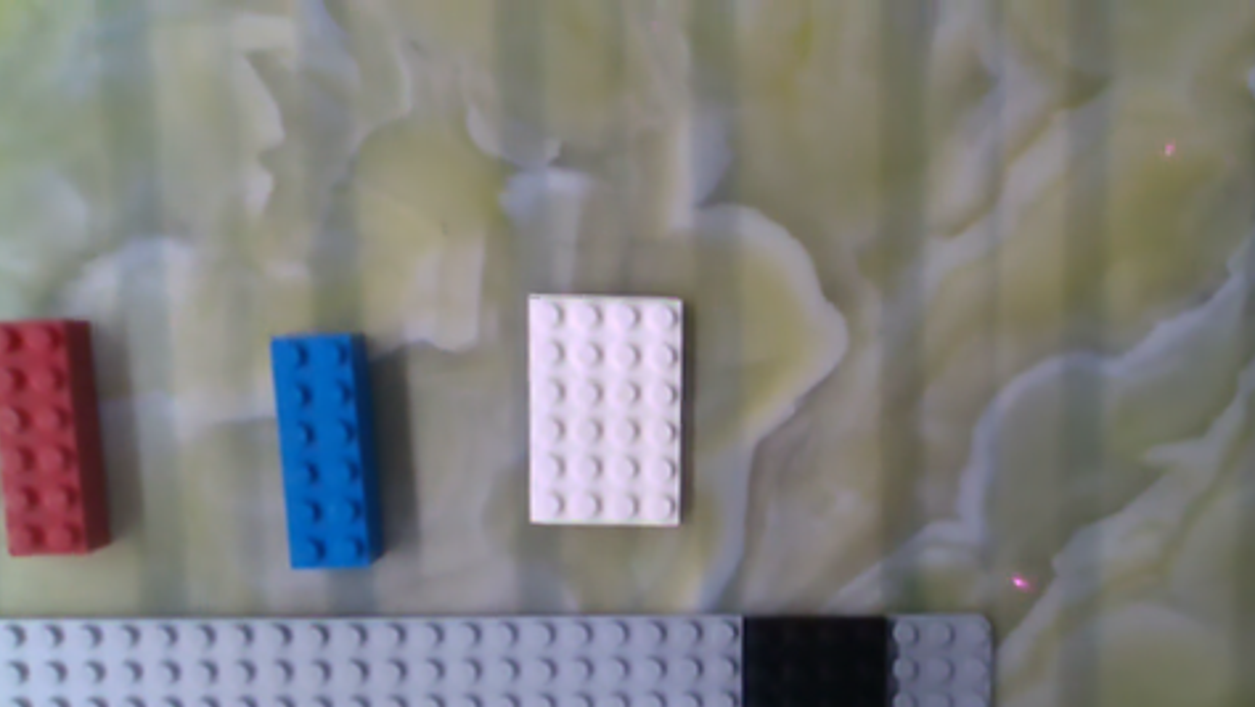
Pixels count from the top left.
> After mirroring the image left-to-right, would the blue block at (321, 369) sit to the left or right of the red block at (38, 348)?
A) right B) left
B
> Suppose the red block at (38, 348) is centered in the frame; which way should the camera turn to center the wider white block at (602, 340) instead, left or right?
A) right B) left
A
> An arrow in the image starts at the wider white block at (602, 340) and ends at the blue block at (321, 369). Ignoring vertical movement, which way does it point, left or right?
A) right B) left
B
